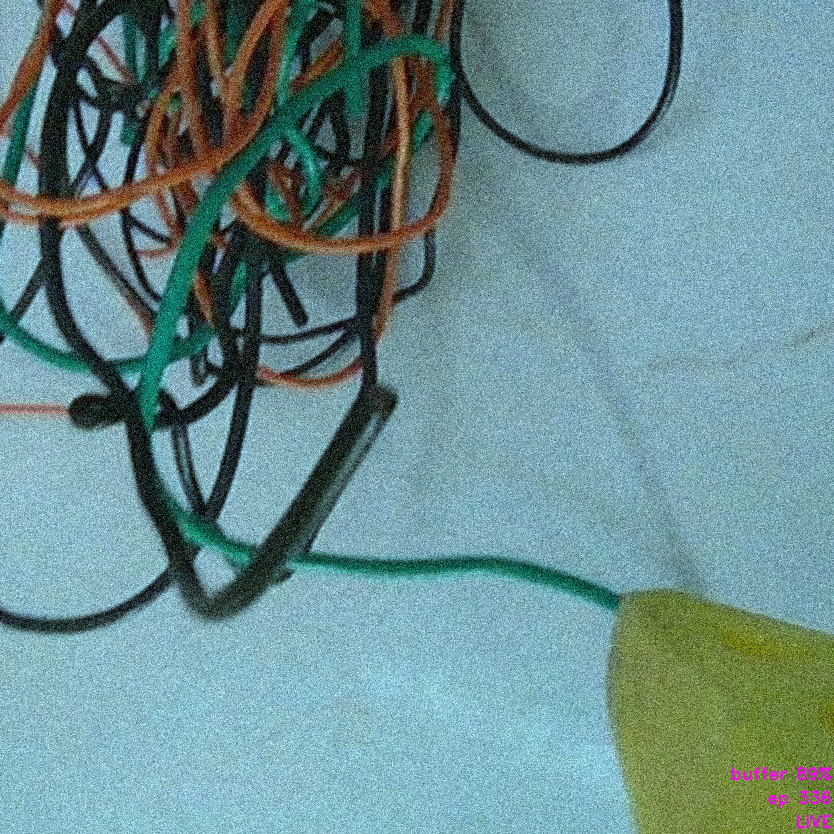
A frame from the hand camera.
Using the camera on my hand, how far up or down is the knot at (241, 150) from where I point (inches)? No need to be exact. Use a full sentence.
In the gripper frame, the vertical correction needed to align with the knot at (241, 150) is 1 inch up.

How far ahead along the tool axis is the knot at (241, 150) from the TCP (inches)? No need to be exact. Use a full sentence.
The axial distance from the jaws to the knot at (241, 150) is 3 inches.

